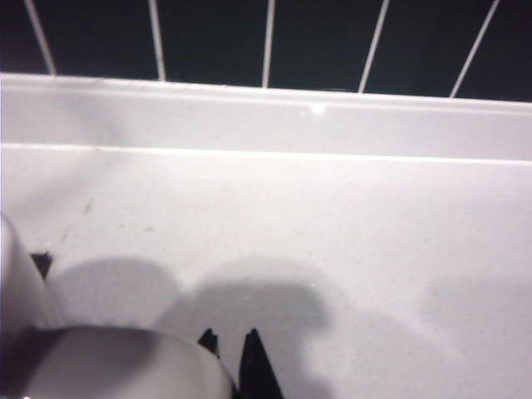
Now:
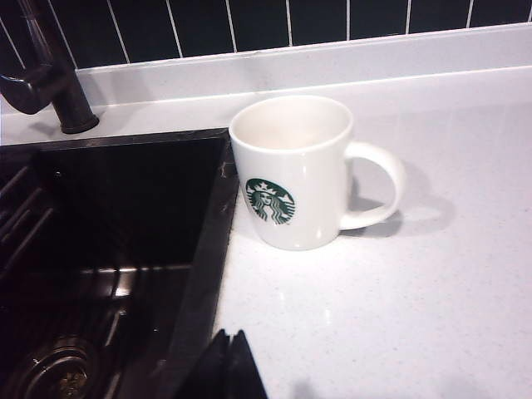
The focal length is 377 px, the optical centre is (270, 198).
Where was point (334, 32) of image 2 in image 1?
[241, 73]
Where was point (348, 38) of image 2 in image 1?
[265, 85]
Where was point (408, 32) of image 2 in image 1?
[363, 90]
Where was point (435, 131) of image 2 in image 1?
[394, 324]
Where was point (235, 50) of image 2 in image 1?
[53, 72]
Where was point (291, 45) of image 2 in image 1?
[162, 79]
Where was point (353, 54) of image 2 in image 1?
[271, 114]
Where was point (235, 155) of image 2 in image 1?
out of view
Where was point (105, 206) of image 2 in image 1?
out of view
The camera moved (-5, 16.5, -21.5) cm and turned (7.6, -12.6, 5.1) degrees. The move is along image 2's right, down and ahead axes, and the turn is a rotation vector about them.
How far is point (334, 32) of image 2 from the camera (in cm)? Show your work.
Match in image 1: (241, 73)
Lens distortion: small
Corrected for the turn = (241, 73) rotated by (-7.6, 12.6, -5.1) degrees = (315, 125)
Parallax in y = 125 - 32 = 93 px
Pixels from centre = 125 - 198 = -73 px
Depth = (focal length * move down - pixels from centre * move ahead) / parallax = (377 * 16.5 - (-73) * (-21.5)) / 93 = (6220.5 - 1569.5) / 93 = 4651 / 93 = 50.0 cm
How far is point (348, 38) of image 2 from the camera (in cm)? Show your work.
Match in image 1: (265, 85)
Lens distortion: small
Corrected for the turn = (265, 85) rotated by (-7.6, 12.6, -5.1) degrees = (340, 133)
Parallax in y = 133 - 38 = 95 px
Pixels from centre = 133 - 198 = -65 px
Depth = (focal length * move down - pixels from centre * move ahead) / parallax = (377 * 16.5 - (-65) * (-21.5)) / 95 = (6220.5 - 1397.5) / 95 = 4823 / 95 = 50.8 cm
